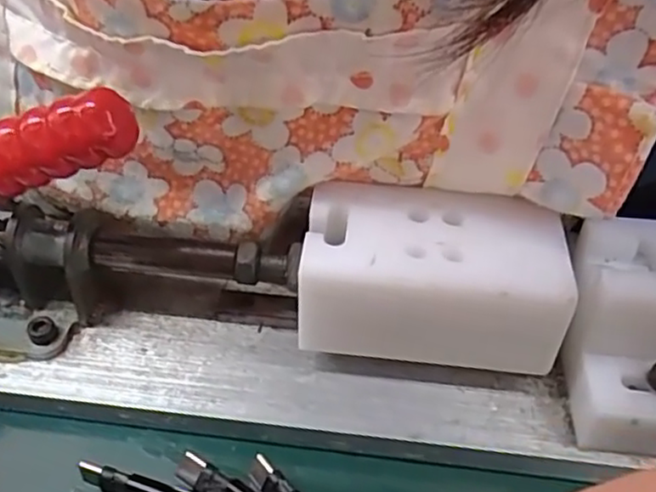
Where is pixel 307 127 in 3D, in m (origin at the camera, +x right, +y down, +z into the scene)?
(-0.006, -0.034, 0.192)

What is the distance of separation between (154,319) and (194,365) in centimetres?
2.4

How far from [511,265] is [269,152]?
0.076m

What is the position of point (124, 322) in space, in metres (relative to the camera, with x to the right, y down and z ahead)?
(-0.067, 0.025, 0.218)

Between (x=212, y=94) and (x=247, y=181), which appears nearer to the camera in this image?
(x=212, y=94)

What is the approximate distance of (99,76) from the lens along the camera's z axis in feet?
0.629

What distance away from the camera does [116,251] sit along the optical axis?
0.204 meters

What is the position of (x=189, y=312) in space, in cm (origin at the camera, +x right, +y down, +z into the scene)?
(-4.7, 2.2, 22.3)

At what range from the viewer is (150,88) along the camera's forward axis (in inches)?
7.31

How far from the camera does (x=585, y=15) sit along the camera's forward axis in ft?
0.517

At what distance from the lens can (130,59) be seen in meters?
0.184

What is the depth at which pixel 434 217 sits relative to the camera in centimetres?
19.7

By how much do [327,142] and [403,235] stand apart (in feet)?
0.111

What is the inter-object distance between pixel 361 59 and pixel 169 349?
107mm

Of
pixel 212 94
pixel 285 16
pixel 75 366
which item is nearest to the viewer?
pixel 285 16

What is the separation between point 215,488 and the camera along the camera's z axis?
0.176 m

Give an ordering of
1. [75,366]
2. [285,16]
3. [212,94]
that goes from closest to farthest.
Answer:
[285,16]
[212,94]
[75,366]

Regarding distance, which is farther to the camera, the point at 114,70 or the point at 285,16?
the point at 114,70

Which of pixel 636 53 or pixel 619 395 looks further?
pixel 619 395

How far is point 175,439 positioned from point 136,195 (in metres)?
0.078

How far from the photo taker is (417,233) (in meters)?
0.192

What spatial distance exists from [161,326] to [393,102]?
10.4 cm

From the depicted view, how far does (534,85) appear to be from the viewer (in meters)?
0.168
